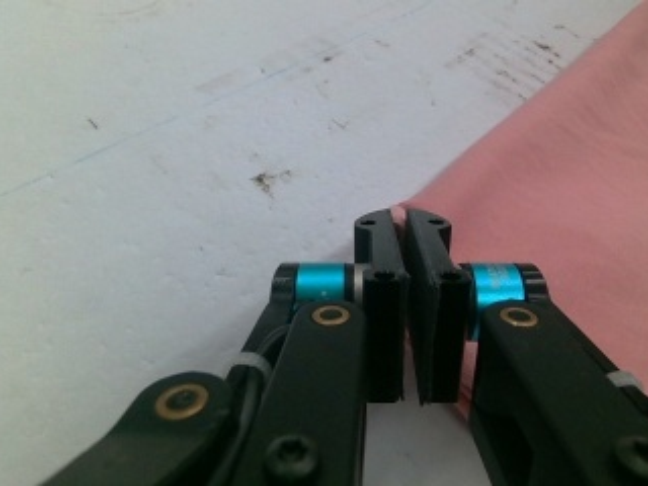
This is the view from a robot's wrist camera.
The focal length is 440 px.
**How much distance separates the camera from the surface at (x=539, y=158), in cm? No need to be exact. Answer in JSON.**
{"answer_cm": 17}

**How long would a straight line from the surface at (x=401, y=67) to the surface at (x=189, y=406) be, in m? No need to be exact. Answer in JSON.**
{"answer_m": 0.18}

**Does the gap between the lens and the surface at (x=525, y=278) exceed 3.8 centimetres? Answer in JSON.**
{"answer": true}

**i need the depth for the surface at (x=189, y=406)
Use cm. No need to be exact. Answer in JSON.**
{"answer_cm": 6}

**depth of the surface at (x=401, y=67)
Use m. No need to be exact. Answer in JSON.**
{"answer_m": 0.20}

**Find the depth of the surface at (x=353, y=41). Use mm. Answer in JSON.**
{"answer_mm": 201}

